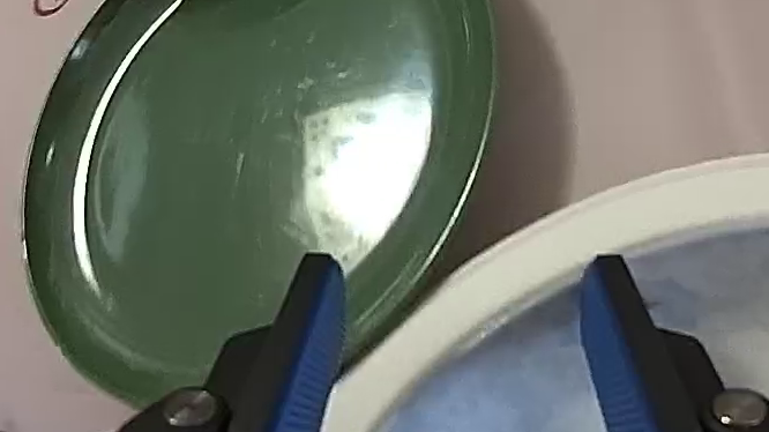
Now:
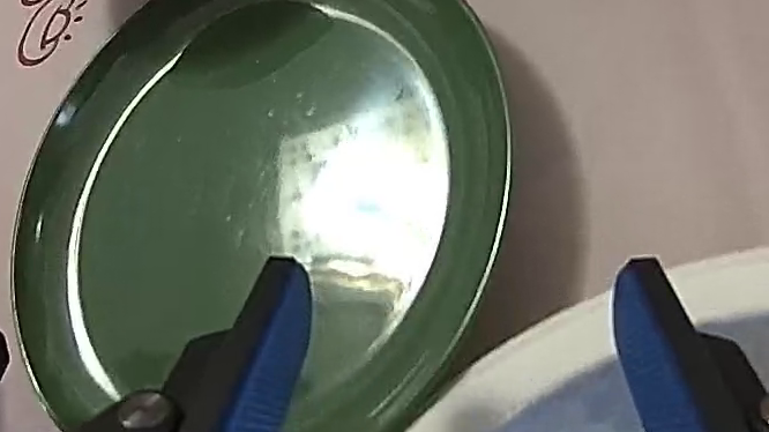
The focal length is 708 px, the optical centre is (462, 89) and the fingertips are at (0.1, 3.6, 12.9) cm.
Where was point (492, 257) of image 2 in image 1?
[473, 166]
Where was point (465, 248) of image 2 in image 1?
[449, 163]
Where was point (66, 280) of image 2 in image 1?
[72, 209]
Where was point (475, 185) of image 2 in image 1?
[460, 103]
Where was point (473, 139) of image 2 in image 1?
[460, 60]
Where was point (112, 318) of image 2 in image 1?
[117, 247]
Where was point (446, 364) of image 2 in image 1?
[426, 274]
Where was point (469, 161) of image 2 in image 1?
[455, 81]
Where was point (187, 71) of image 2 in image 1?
[193, 7]
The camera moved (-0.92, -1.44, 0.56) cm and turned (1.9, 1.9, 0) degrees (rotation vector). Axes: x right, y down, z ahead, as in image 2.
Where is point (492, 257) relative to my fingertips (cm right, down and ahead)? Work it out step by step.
Match in image 1: (473, 166)
Lens distortion: small
Without the rotation = (473, 166) rotated by (-1.9, -1.9, 0) degrees = (450, 190)
Shift in y = 190 − 257 = -67 px
Pixels from centre = 190 − 89 = 101 px
Depth = (focal length × move down − pixels from centre × move ahead) / shift = (708 × (-1.44) − 101 × 0.56) / (-67) = (-1019.52 − 56.56) / (-67) = -1076.08 / (-67) = 16.1 cm
Right of the camera = (x − centre x) × depth / focal length = (492 − 462) × 16.1 / 708 = 0.7 cm
Down from the camera = (y − centre y) × depth / focal length = (257 − 89) × 16.1 / 708 = 3.8 cm
Offset = (right, down, depth) − fingertips = (0.7, 3.8, 16.1) − (0.1, 3.6, 12.9) = (0.6, 0.2, 3.2) cm
Between the fingers? no
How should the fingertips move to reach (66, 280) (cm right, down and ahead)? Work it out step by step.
Match in image 1: (72, 209)
Lens distortion: too large to triangulate
Estimated depth ≈ 20.3 cm
Right of the camera ≈ -13.2 cm
Down from the camera ≈ 6.3 cm
Offset = (right, down, depth) − fingertips = (-13.2, 6.3, 20.3) − (0.1, 3.6, 12.9) = (-13.3, 2.7, 7.4) cm
Between the fingers? no
